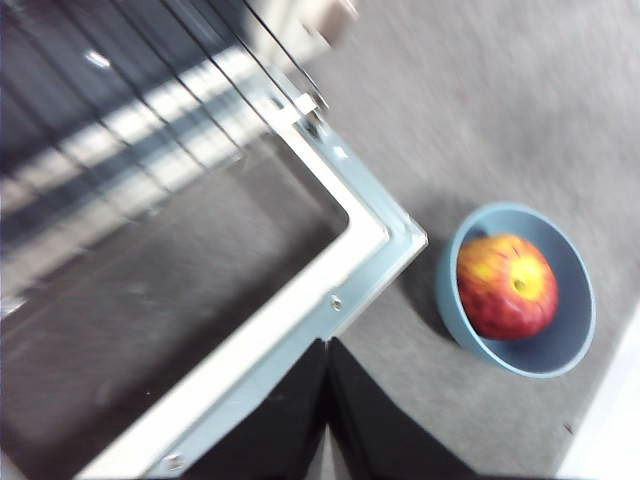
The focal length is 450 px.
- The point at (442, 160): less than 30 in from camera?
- yes
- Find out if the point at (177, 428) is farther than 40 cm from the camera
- no
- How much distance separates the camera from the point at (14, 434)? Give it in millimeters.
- ~242 mm
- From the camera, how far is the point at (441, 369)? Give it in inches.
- ~13.5 in
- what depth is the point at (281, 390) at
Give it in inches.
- ~3.6 in
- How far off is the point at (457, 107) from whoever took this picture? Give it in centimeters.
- ~42.7 cm
